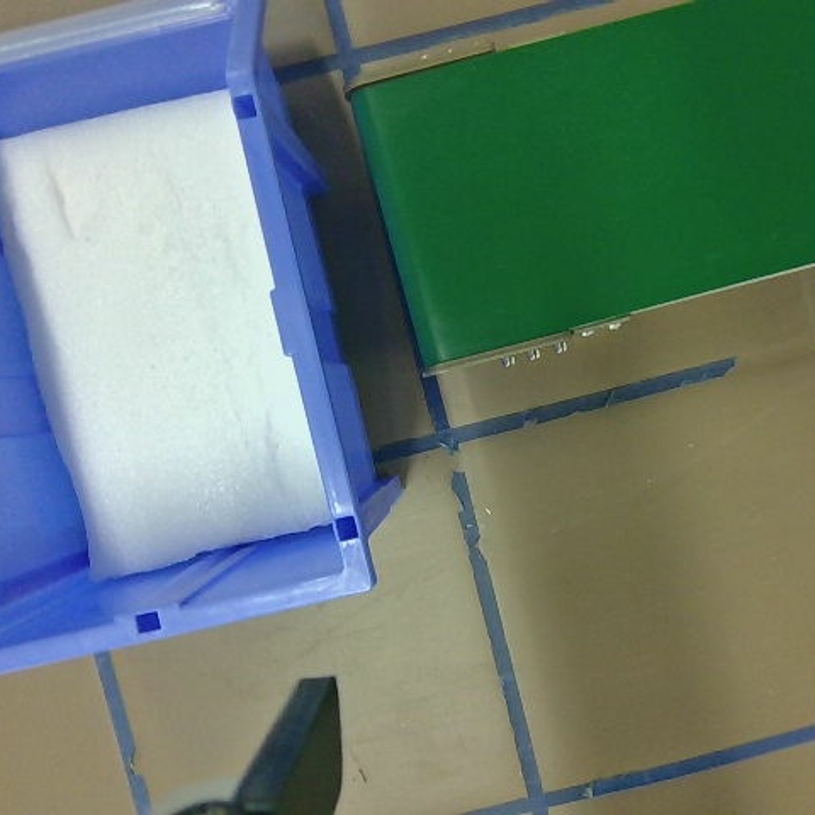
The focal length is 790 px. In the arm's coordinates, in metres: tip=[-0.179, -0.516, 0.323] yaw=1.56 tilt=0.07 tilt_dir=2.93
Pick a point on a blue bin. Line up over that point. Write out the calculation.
Blue bin: pixel (311, 340)
Going straight down, the gripper lands at: (525, 483)
Error right in the image ~ -0.098 m
Error up in the image ~ 0.083 m
Image right, in the arm's axes = (cos(yaw), sin(yaw)) = (cos(1.56), sin(1.56)) = (0.011, 1.000)
Image up, in the arm's axes = (-sin(yaw), cos(yaw)) = (-1.000, 0.011)
Move = error right * image right + error up * image up = -0.098 * (0.011, 1.000) + 0.083 * (-1.000, 0.011) = (-0.084, -0.097) m
Target = tip + move = (-0.179, -0.516) + (-0.084, -0.097) = (-0.263, -0.613) m
Distance to move = sqrt((-0.084)**2 + (-0.097)**2) = 0.128 m
Already lined up (within 0.02 m)? 0.128 >= 0.02, so no
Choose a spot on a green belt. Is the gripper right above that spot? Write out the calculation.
Green belt: pixel (696, 168)
Going straight down, the gripper lands at: (525, 483)
Error right in the image ~ 0.091 m
Error up in the image ~ 0.175 m
Image right, in the arm's axes = (cos(yaw), sin(yaw)) = (cos(1.56), sin(1.56)) = (0.011, 1.000)
Image up, in the arm's axes = (-sin(yaw), cos(yaw)) = (-1.000, 0.011)
Move = error right * image right + error up * image up = 0.091 * (0.011, 1.000) + 0.175 * (-1.000, 0.011) = (-0.174, 0.093) m
Target = tip + move = (-0.179, -0.516) + (-0.174, 0.093) = (-0.353, -0.423) m
Distance to move = sqrt((-0.174)**2 + 0.093**2) = 0.197 m
Lined up (within 0.02 m)? 0.197 >= 0.02, so no
